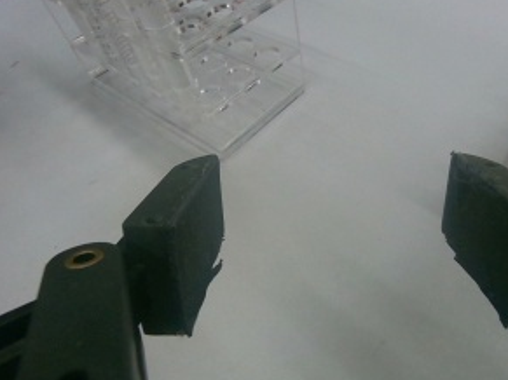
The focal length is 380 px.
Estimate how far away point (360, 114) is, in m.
0.245
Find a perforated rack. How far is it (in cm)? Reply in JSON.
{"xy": [185, 40], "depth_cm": 18.3}
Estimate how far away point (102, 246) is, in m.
0.071
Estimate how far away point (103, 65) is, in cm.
28.5
